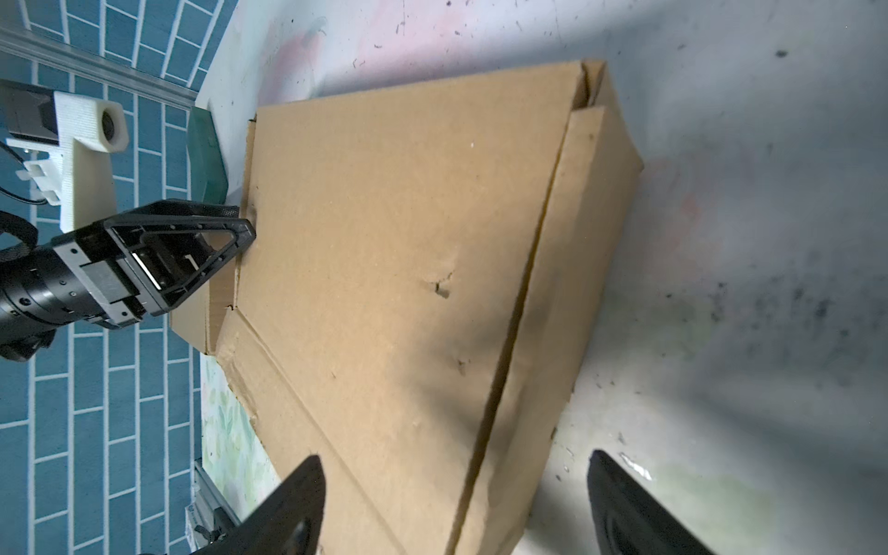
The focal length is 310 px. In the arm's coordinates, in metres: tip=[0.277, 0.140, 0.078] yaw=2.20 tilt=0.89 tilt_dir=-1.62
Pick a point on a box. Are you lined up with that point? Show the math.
Box: at (436, 201)
Where the gripper would land, going straight down: (463, 461)
Error right in the image ≈ -0.013 m
Error up in the image ≈ 0.081 m
Image right, in the arm's axes = (cos(yaw), sin(yaw)) = (cos(2.20), sin(2.20)) = (-0.589, 0.808)
Image up, in the arm's axes = (-sin(yaw), cos(yaw)) = (-0.808, -0.589)
Move = error right × image right + error up × image up = -0.013 × (-0.589, 0.808) + 0.081 × (-0.808, -0.589) = (-0.058, -0.058) m
New position = tip + move = (0.277, 0.140) + (-0.058, -0.058) = (0.219, 0.082) m
Length of the move = √((-0.058)² + (-0.058)²) = 0.082 m
Lined up (within 0.02 m)? 0.082 ≥ 0.02, so no
